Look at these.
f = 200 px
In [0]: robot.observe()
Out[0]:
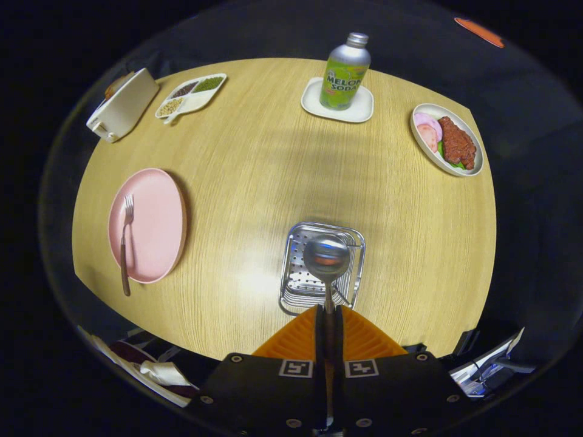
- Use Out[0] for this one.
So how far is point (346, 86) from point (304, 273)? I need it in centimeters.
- About 32.5cm.
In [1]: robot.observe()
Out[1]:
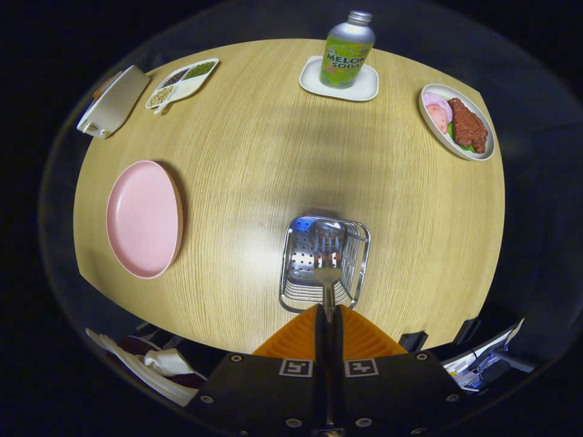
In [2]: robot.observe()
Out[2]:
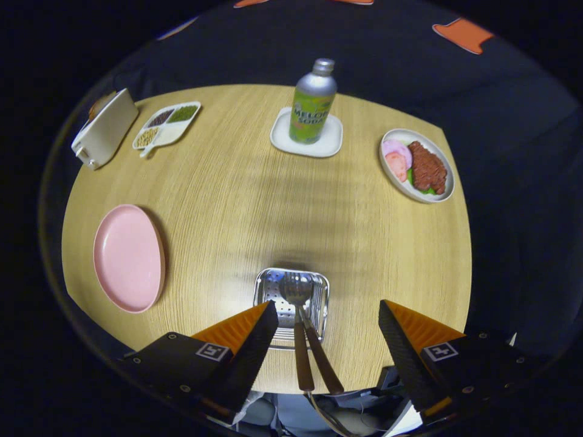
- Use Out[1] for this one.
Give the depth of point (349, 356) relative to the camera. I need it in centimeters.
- That's 6.8cm.
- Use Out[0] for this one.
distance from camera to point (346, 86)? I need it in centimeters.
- Depth: 23.7cm.
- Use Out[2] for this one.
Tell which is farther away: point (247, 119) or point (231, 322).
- I think point (247, 119).
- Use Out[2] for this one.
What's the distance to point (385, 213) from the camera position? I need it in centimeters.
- About 31.5cm from the camera.
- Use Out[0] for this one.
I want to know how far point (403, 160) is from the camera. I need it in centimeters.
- Maybe 29.2cm.
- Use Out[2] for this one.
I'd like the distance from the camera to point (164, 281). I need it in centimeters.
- Roughly 25.2cm.
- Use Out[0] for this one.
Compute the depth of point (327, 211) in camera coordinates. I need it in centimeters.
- Roughly 28.2cm.
